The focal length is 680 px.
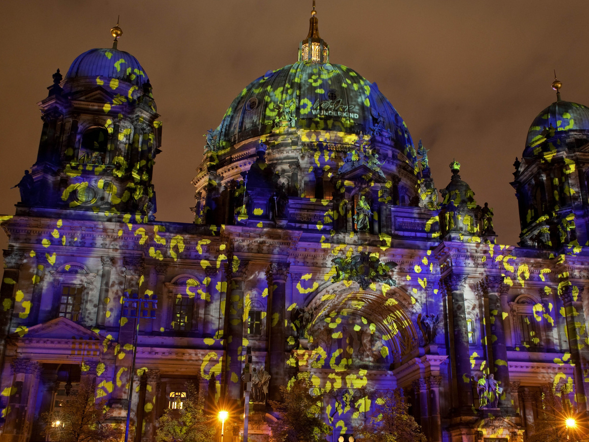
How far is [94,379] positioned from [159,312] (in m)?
5.05

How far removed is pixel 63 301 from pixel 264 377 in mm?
12018

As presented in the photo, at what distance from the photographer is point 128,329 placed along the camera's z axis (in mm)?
37098

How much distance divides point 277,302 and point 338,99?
75.7ft

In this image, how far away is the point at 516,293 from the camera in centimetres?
4286

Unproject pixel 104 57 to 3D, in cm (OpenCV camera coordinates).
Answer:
(-1235, -1069, 4489)

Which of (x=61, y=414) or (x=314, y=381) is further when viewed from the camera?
(x=314, y=381)

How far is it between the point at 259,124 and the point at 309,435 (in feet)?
98.2

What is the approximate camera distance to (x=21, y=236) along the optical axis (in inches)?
1508

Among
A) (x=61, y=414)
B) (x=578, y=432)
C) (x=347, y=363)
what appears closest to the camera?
(x=61, y=414)

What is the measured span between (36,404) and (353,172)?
22.9 meters

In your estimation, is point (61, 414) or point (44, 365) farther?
point (44, 365)

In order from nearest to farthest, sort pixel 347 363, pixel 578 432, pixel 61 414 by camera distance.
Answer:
pixel 61 414, pixel 578 432, pixel 347 363

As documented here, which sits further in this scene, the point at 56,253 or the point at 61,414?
the point at 56,253

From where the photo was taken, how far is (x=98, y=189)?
134 feet

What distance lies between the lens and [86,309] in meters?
37.7

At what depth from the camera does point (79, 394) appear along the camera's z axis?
104 ft

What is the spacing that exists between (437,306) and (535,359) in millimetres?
6805

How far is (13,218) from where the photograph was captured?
125 ft

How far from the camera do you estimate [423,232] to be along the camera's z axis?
43202 mm

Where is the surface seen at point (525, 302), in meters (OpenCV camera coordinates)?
(14.74, 5.16, 42.75)

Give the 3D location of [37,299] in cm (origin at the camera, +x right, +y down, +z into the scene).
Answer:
(-1390, 425, 3733)

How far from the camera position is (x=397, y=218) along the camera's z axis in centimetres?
4346
